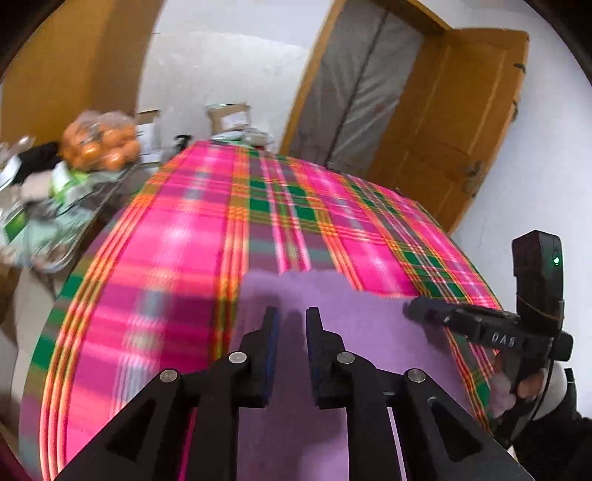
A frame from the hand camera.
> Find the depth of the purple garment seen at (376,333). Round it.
about 18cm
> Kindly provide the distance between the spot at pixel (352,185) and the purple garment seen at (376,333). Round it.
about 48cm
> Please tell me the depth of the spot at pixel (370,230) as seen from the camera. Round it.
about 40cm
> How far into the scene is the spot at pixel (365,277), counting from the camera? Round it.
about 29cm
